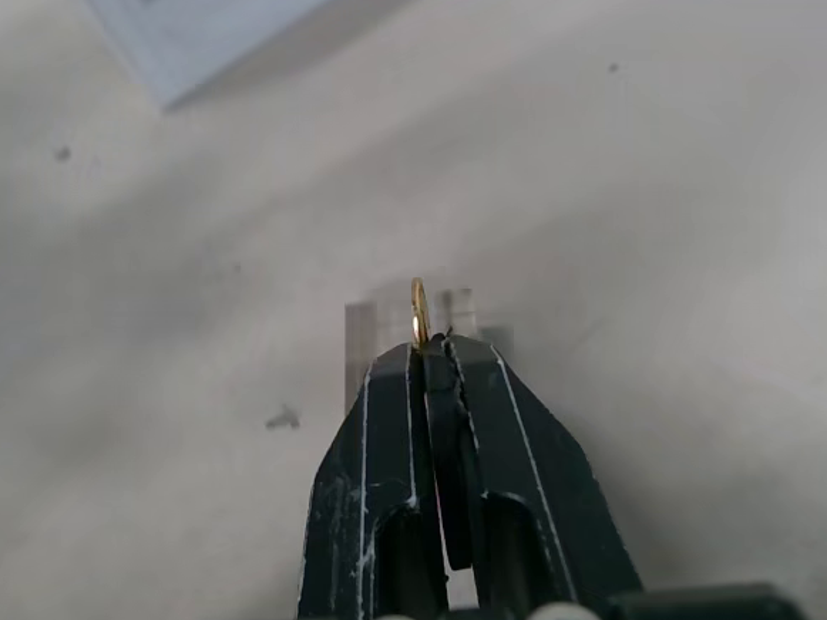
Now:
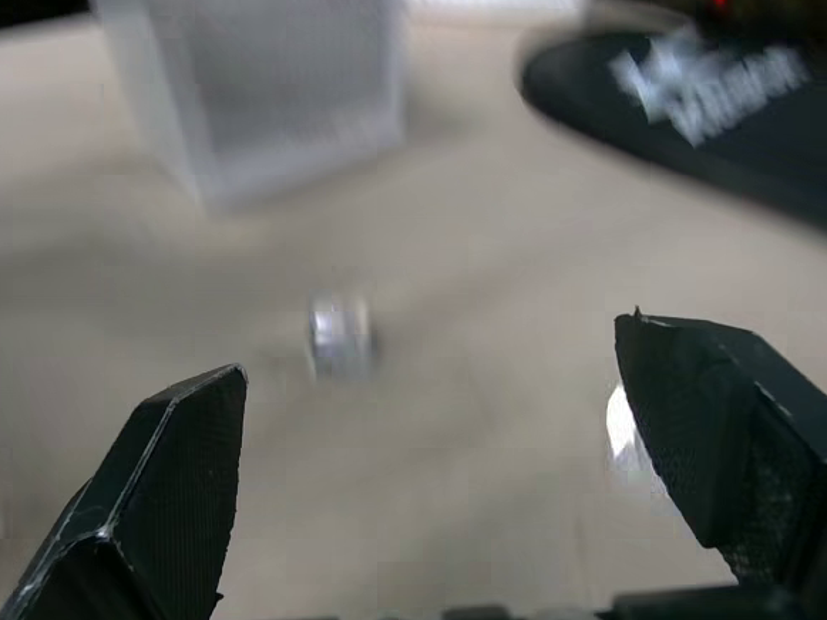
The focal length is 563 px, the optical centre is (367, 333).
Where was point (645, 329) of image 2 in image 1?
on the gripper
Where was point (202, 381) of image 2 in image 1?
on the gripper
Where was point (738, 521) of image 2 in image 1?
on the gripper
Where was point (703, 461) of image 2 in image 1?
on the gripper
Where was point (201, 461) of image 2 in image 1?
on the gripper
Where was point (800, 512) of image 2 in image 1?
on the gripper
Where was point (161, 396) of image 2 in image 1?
on the gripper
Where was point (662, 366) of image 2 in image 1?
on the gripper
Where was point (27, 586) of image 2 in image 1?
on the gripper
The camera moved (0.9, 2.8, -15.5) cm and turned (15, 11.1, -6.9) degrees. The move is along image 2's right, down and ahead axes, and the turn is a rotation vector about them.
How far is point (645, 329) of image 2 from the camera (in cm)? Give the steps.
Same point in image 1: it moves with the camera, so can't triangulate
Depth ~ 9.1 cm
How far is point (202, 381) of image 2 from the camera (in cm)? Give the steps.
Same point in image 1: it moves with the camera, so can't triangulate
Depth ~ 8.7 cm
